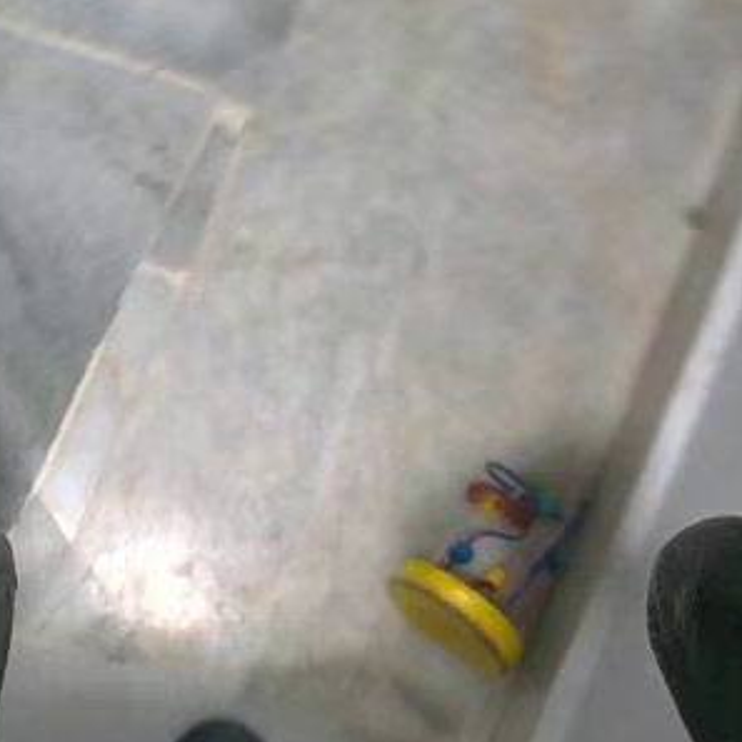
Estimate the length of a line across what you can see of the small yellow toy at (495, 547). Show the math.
True size ≈ 11.8 cm
Opposite edges: (441, 642), (535, 480)
Size in the image = sqrt((535 - 441)^2 + (642 - 480)^2) = 187 px
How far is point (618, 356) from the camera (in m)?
0.63
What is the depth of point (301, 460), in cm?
63.7
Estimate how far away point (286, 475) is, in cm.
63.8
